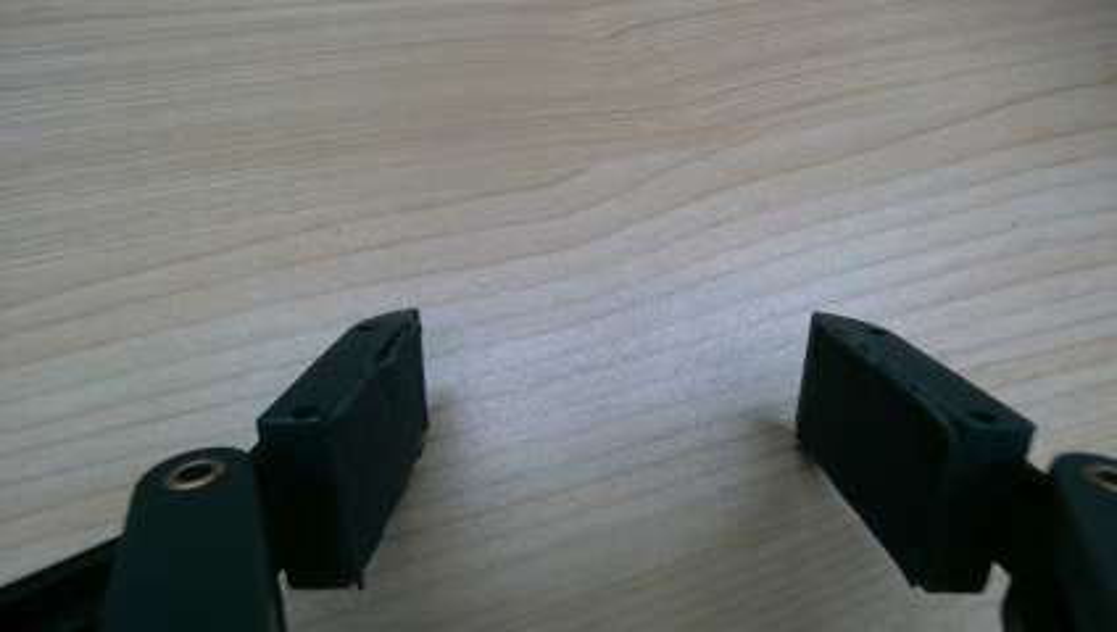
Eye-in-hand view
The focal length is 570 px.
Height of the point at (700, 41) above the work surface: 0 mm
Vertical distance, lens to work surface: 106 mm
